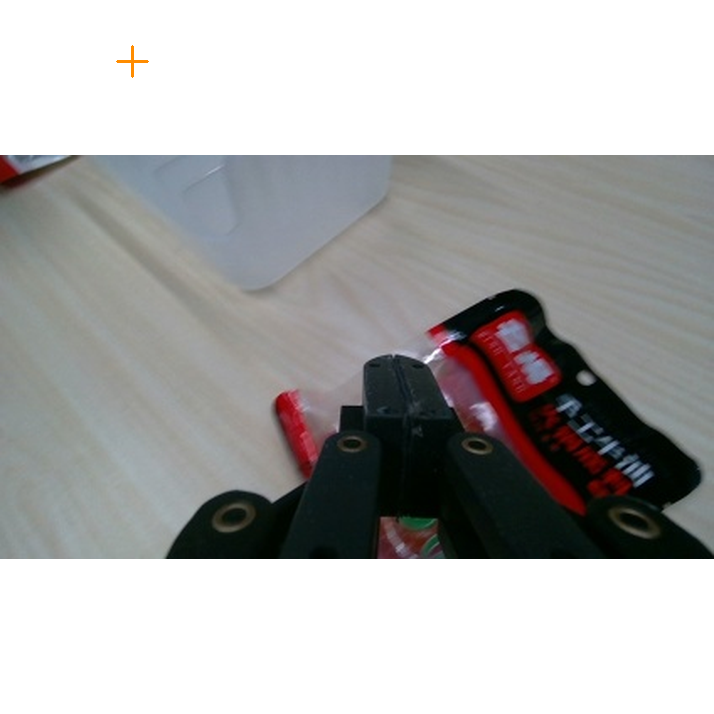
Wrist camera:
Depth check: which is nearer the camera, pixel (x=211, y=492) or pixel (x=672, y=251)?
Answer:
pixel (x=211, y=492)
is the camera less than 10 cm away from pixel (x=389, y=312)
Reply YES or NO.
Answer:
NO
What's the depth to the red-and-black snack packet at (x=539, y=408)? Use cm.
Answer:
16.6 cm
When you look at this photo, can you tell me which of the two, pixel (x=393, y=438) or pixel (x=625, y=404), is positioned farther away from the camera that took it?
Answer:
pixel (x=625, y=404)
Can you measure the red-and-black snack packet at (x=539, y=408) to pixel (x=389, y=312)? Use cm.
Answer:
9.0 cm
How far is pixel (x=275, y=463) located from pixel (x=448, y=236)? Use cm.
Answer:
17.1 cm
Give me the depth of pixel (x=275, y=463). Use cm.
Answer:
16.9 cm
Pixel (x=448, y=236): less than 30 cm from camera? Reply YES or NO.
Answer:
YES
